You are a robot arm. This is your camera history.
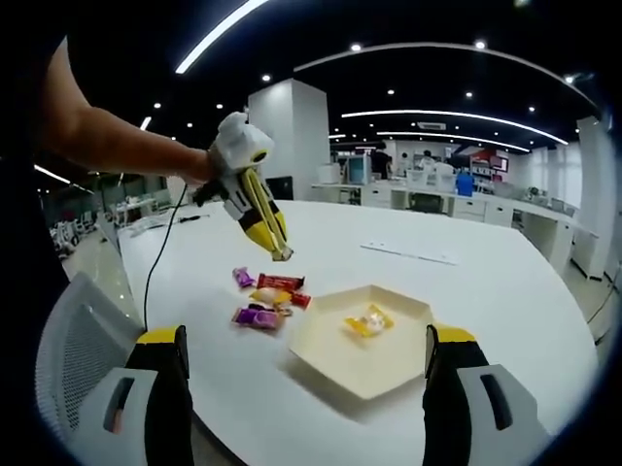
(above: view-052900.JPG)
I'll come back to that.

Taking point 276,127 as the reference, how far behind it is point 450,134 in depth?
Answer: Approx. 1.71 metres
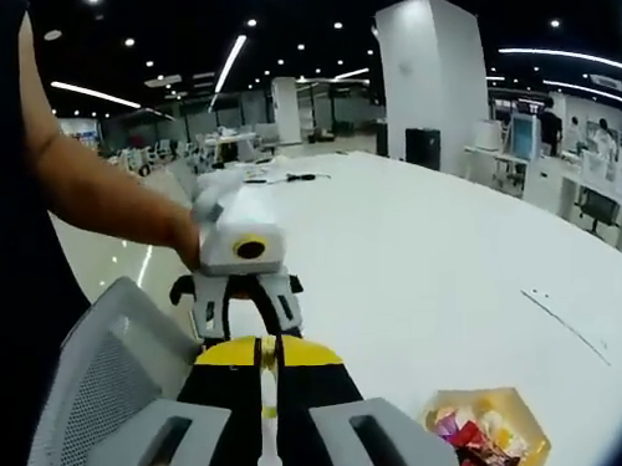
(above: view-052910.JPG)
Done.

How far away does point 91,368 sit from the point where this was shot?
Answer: Approx. 0.17 metres
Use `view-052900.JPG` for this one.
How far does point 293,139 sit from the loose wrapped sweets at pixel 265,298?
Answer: Approx. 2.91 metres
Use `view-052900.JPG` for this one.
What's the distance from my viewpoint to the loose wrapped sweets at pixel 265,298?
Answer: Approx. 0.36 metres
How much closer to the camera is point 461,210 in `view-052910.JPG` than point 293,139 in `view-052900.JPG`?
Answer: 2.01 metres
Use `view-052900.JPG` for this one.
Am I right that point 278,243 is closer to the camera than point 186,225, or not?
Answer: Yes
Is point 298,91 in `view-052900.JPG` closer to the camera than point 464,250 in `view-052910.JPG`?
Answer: No
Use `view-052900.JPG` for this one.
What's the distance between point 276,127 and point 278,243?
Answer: Approx. 3.15 metres
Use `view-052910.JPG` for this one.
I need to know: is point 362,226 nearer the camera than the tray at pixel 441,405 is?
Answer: No
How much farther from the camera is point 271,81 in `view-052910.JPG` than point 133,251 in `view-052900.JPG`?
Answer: 4.44 metres
